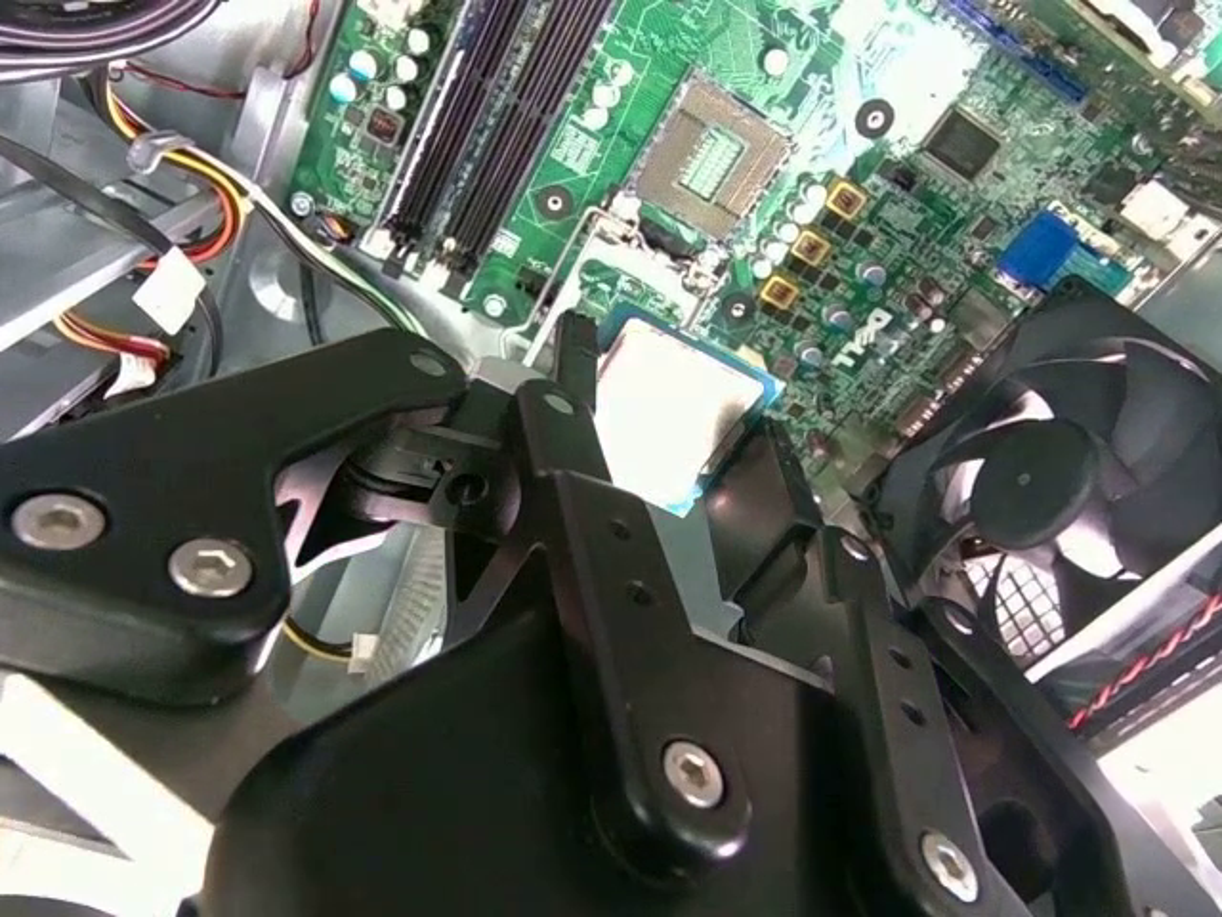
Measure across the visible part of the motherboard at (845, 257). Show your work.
Actual size ~ 25.1 cm
Edge pixels: (375, 257), (1190, 257)
Size in the image = 1190 - 375 = 815 px
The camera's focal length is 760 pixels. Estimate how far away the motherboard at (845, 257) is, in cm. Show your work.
Depth = focal length * actual size / size in the image = 760 * 25.1 / 815 = 23.4 cm
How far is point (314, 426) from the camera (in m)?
0.087
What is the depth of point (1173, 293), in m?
0.220
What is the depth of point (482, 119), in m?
0.233
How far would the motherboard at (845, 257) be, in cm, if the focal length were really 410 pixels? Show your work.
Depth = focal length * actual size / size in the image = 410 * 25.1 / 815 = 12.6 cm
